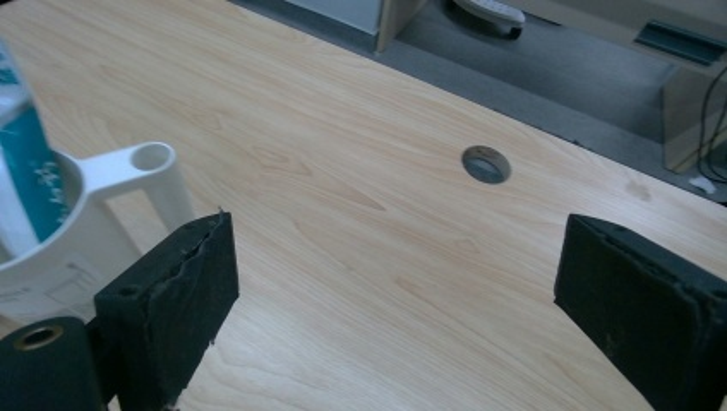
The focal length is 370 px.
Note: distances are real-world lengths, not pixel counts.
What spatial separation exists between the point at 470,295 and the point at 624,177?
221 mm

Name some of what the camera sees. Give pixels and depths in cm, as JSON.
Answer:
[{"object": "tube", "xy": [24, 172], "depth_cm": 18.0}, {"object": "grommet", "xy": [484, 163], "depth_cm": 35.6}]

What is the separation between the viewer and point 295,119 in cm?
36.3

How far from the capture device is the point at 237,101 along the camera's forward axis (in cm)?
36.7

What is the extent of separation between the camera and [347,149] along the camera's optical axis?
0.348 m

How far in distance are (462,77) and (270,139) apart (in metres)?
1.238

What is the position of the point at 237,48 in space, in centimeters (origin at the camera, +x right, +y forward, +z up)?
(-14.1, 41.7, 17.6)

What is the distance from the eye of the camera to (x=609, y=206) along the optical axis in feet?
1.123

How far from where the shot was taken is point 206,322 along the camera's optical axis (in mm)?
77

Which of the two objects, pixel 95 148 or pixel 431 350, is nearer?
pixel 431 350

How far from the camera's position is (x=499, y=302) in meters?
0.276

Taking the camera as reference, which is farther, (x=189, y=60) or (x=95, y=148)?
(x=189, y=60)

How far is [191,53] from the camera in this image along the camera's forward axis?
402 mm

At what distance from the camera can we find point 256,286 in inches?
10.29

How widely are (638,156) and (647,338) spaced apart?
4.954ft

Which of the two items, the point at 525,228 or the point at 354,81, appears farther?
the point at 354,81

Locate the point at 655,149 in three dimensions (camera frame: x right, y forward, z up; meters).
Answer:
(1.029, 1.298, 0.194)

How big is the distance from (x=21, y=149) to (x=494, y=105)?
1.366 m
